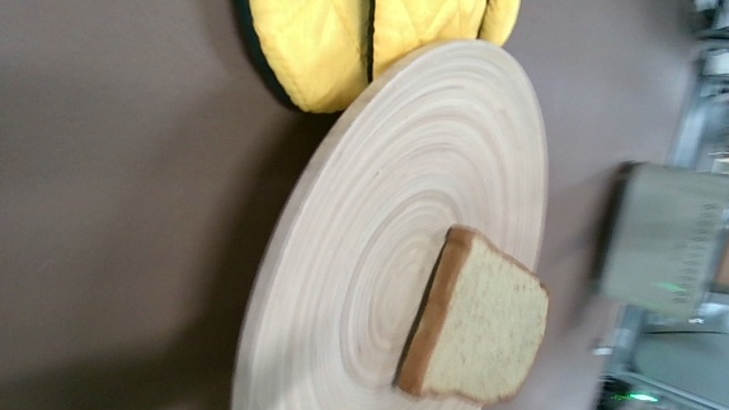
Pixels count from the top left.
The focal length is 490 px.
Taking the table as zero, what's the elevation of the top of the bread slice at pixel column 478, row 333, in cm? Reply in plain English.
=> It reaches 5.1 cm.
